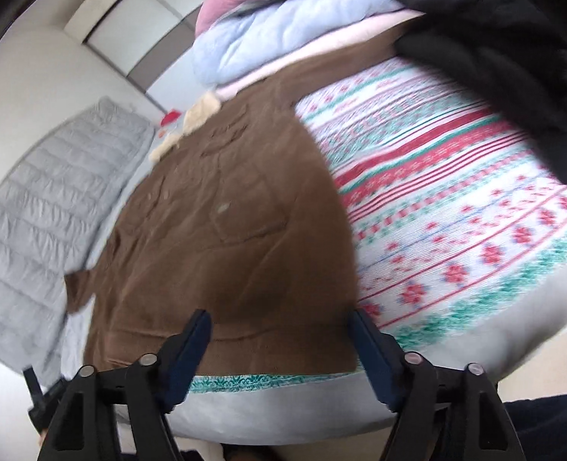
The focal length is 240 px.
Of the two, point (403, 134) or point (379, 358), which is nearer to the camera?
point (379, 358)

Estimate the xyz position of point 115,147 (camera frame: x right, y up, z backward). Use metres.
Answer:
(-0.946, 0.493, -1.033)

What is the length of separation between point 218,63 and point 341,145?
51.2 cm

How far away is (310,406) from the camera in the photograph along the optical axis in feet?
0.377

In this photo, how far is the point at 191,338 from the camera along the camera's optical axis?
0.084 metres

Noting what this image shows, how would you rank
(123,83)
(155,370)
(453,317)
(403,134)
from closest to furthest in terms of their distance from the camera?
1. (155,370)
2. (453,317)
3. (403,134)
4. (123,83)

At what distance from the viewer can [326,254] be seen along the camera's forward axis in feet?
0.500

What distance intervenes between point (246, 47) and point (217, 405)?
2.251 ft

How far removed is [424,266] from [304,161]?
14.2 centimetres

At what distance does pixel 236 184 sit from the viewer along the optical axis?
0.255 meters

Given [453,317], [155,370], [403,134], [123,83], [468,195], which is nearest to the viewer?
[155,370]

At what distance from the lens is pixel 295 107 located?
1.138 feet

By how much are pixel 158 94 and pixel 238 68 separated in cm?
186.3

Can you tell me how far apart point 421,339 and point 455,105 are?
22.1cm

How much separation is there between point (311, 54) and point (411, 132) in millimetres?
409

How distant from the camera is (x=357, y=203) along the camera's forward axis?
18.0 centimetres

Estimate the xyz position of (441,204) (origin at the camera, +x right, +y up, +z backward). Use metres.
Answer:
(0.110, 0.020, -0.137)

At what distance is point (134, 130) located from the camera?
121.1 cm

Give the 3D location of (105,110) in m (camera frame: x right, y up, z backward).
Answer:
(-1.164, 0.827, -1.075)

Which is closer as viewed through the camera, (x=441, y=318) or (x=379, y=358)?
(x=379, y=358)

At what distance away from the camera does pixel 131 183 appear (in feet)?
3.163

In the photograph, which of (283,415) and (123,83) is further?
(123,83)

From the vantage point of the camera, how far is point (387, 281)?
0.443 ft
